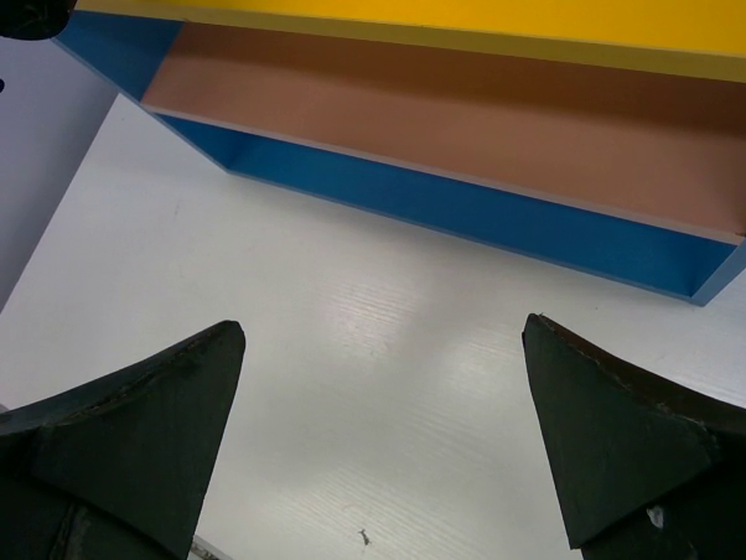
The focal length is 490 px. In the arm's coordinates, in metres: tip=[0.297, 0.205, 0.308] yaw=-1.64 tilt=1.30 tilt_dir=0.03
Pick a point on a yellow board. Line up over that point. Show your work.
Yellow board: pixel (716, 21)
Going straight down, the gripper lands at: (506, 420)
Error right in the image ~ 0.113 m
Error up in the image ~ 0.092 m
Image right, in the arm's axes = (cos(yaw), sin(yaw)) = (cos(-1.64), sin(-1.64)) = (-0.069, -0.998)
Image up, in the arm's axes = (-sin(yaw), cos(yaw)) = (0.998, -0.069)
Move = error right * image right + error up * image up = 0.113 * (-0.069, -0.998) + 0.092 * (0.998, -0.069) = (0.084, -0.119) m
Target = tip + move = (0.297, 0.205) + (0.084, -0.119) = (0.381, 0.086) m
Distance to move = sqrt(0.084**2 + (-0.119)**2) = 0.146 m
Already lined up (within 0.02 m)? 0.146 >= 0.02, so no
